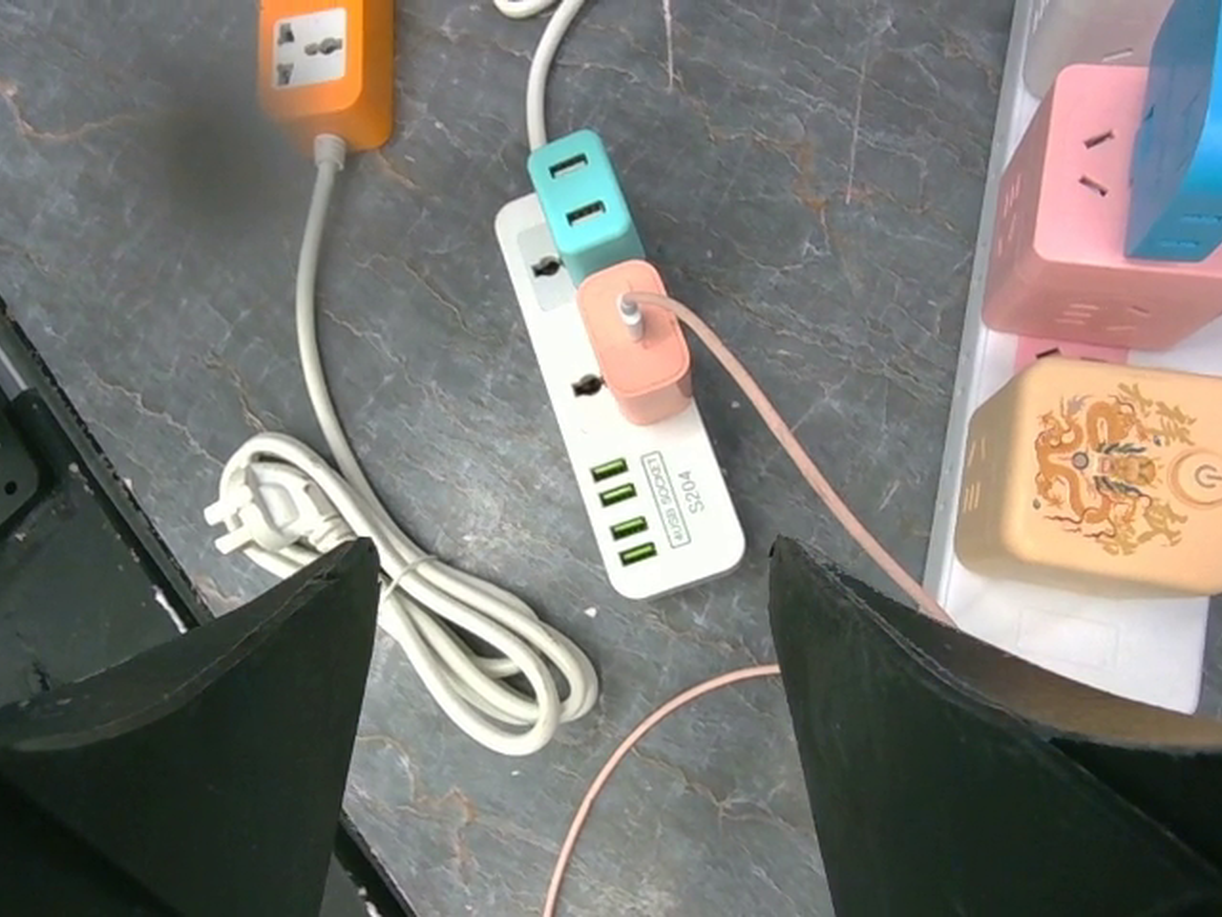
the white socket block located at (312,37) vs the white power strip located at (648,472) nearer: white power strip
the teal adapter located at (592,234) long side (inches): 1.7
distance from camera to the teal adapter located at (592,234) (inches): 10.2
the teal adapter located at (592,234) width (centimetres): 2.5
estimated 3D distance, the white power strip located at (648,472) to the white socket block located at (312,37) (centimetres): 23.6
